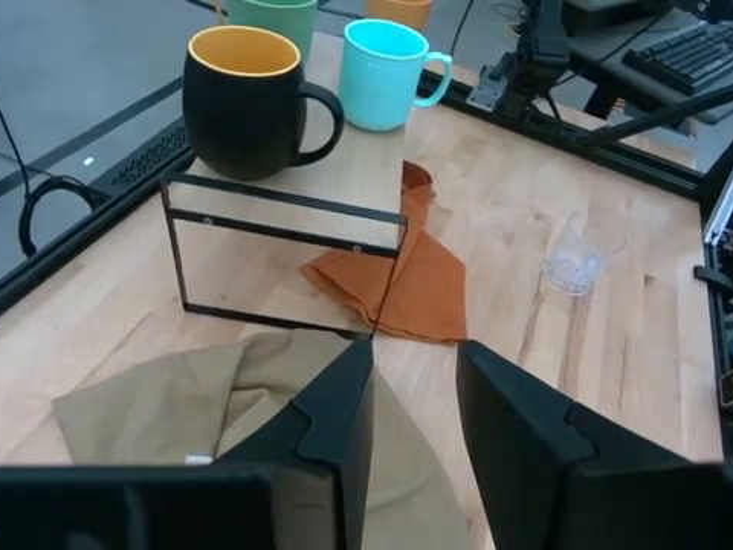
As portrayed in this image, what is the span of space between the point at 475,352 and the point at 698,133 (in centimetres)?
111.2

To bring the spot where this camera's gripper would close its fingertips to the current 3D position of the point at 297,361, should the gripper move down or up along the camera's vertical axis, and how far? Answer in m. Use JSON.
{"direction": "down", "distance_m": 0.064}

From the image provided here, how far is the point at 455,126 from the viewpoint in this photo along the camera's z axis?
0.88 metres

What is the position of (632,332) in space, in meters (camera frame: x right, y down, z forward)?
(0.334, 0.072, 0.613)

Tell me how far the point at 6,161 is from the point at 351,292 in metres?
1.86

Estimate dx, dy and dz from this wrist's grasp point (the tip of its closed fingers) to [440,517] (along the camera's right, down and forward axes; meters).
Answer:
(0.051, 0.184, 0.304)

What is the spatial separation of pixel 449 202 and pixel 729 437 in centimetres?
44.1

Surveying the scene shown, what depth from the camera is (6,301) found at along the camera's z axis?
19.12 inches

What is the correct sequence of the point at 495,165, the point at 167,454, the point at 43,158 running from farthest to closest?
the point at 43,158, the point at 495,165, the point at 167,454

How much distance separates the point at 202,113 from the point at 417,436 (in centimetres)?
33.5

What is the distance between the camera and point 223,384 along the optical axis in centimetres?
44.8

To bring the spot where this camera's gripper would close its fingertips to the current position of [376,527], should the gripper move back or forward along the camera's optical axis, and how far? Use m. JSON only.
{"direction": "forward", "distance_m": 0.290}

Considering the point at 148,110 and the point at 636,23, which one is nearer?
the point at 636,23

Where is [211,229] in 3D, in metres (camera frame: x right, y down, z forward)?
(-0.188, -0.055, 0.604)

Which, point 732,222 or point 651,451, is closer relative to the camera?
point 651,451

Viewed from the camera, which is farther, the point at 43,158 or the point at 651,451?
the point at 43,158

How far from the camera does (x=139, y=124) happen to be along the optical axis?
2.10 meters

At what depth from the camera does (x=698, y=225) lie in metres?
0.80

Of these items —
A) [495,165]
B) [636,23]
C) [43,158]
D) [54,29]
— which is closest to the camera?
[495,165]

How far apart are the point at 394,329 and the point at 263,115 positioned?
0.27 m

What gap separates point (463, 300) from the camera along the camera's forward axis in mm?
595

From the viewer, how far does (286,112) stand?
40.0cm

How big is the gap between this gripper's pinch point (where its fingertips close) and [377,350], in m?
0.43

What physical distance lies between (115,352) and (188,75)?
0.27 metres

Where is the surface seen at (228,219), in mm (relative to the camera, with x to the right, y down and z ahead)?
(-117, -47, 421)

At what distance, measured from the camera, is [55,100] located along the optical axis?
2118 mm

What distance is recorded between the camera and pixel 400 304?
572 millimetres
